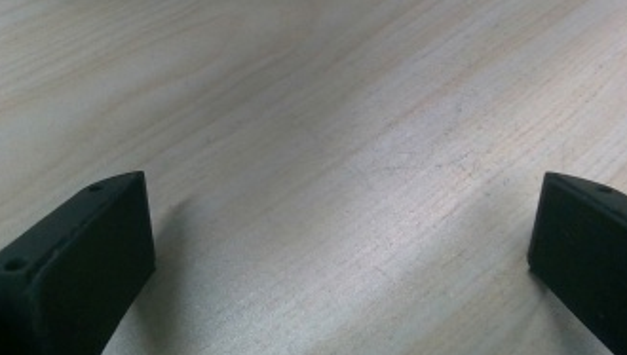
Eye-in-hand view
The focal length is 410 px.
How far away from the viewer does pixel (122,223) sit?
Options: 0.16 m | 0.02 m | 0.07 m | 0.03 m
0.07 m
Which sits closer to the camera, pixel (432,338) or pixel (540,73), in this frame?
Options: pixel (540,73) | pixel (432,338)
pixel (432,338)
What is the true 3D distance from pixel (432,338) to pixel (540,73)?
Options: 0.09 m | 0.14 m
0.09 m
distance camera pixel (542,160)
Options: 0.08 m | 0.04 m | 0.11 m | 0.06 m
0.11 m
Give an estimate of the distance between pixel (122,223) and pixel (542,160).
Options: 0.22 m | 0.15 m | 0.11 m
0.11 m
